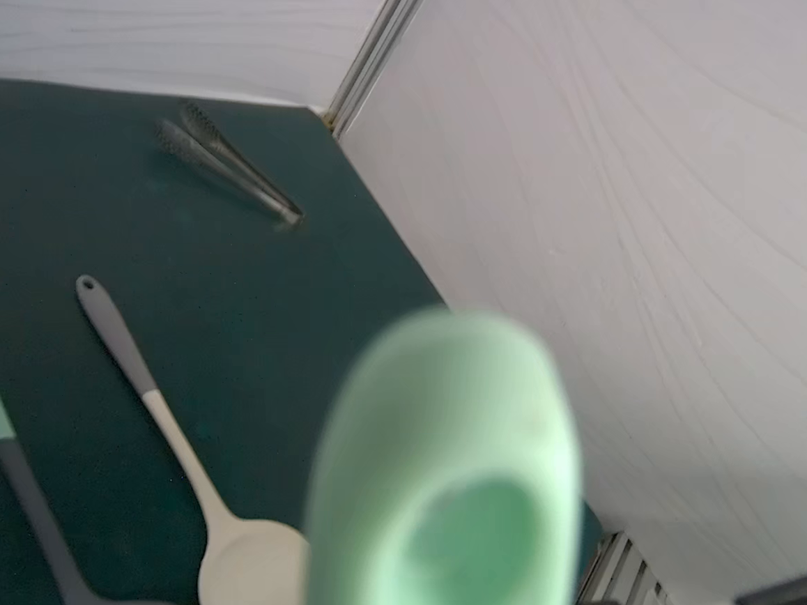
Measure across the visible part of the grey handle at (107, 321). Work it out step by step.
Real size ≈ 11.2 cm
Edges: (80, 276), (149, 390)
Size in the image = √((149 - 80)² + (390 - 276)²) = 133 px
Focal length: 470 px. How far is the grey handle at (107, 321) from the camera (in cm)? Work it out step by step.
Distance = focal length · real size / size in the image = 470 · 11.2 / 133 = 39.6 cm
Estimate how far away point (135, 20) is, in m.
0.49
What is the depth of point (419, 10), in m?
0.66
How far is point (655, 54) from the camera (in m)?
0.50
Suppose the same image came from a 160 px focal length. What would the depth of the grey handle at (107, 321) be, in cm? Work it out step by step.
Distance = focal length · real size / size in the image = 160 · 11.2 / 133 = 13.5 cm
